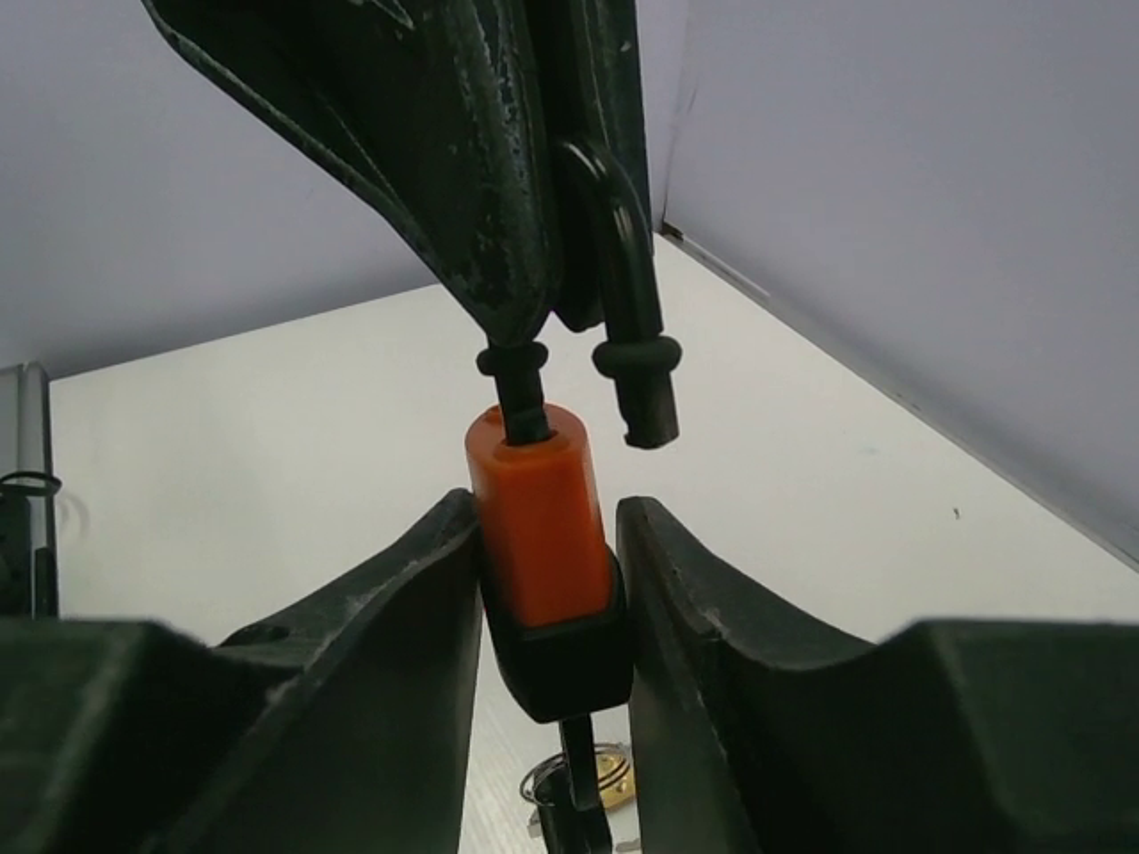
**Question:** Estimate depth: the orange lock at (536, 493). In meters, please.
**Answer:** 0.101 m.

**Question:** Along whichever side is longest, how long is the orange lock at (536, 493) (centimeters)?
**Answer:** 2.8 cm.

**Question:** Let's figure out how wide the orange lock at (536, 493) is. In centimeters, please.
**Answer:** 1.8 cm.

